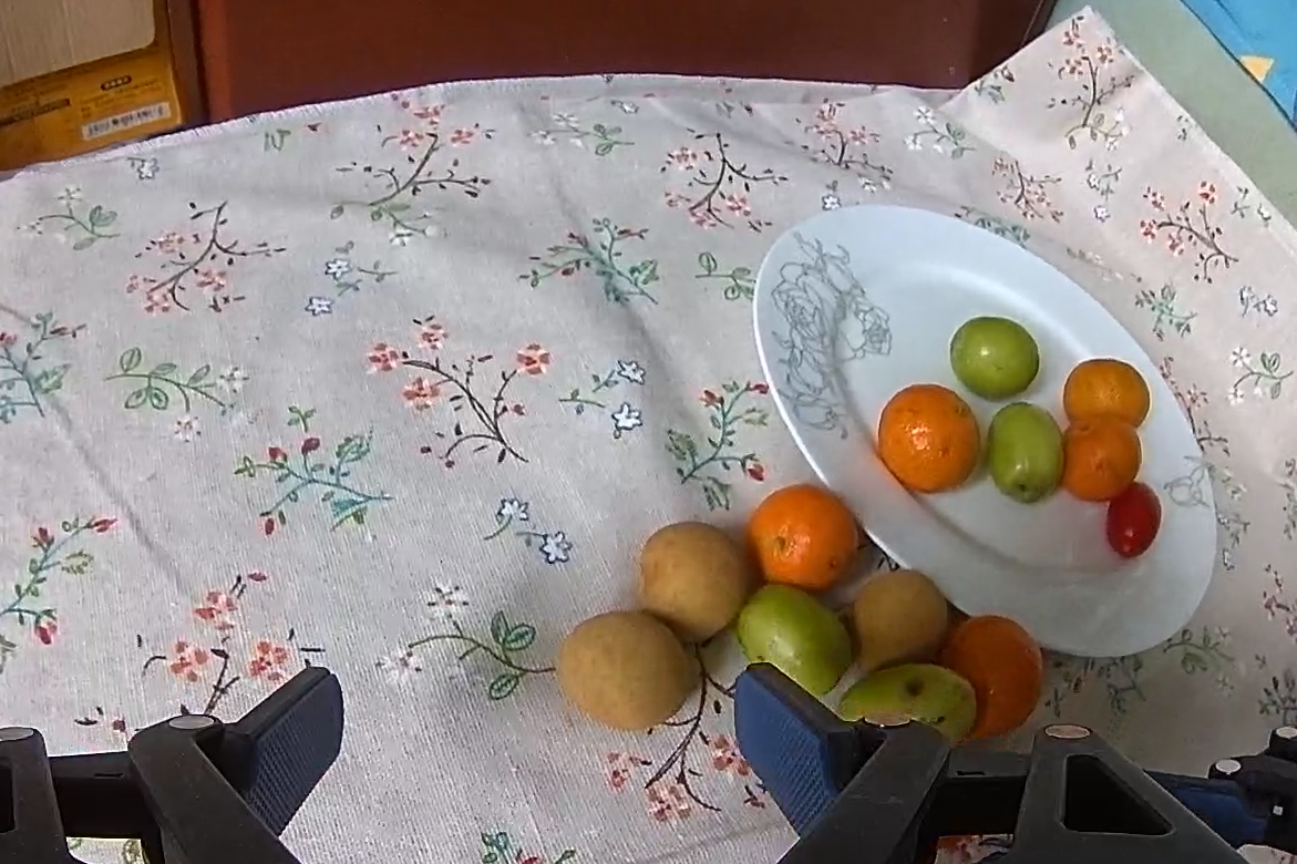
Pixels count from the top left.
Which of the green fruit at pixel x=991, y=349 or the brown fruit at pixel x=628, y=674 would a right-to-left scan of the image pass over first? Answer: the green fruit
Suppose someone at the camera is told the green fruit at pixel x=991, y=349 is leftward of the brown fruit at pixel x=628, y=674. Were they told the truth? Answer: no
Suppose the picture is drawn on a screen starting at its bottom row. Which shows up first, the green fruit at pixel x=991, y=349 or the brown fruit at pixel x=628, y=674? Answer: the brown fruit
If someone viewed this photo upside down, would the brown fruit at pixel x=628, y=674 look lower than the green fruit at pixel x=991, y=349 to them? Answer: no
